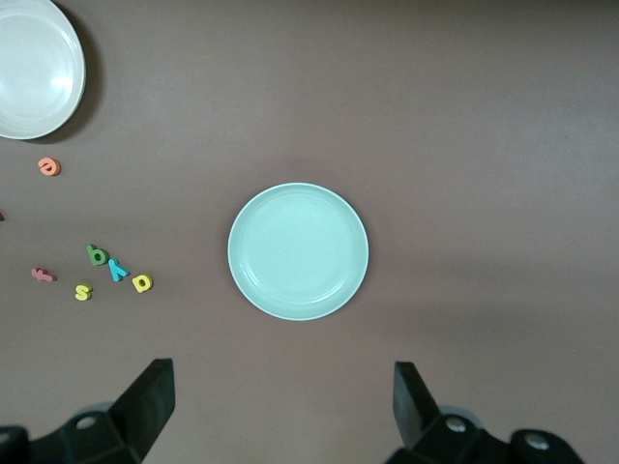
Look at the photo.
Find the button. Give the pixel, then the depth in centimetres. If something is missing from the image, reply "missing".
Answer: missing
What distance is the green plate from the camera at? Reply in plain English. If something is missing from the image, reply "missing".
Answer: 55.0 centimeters.
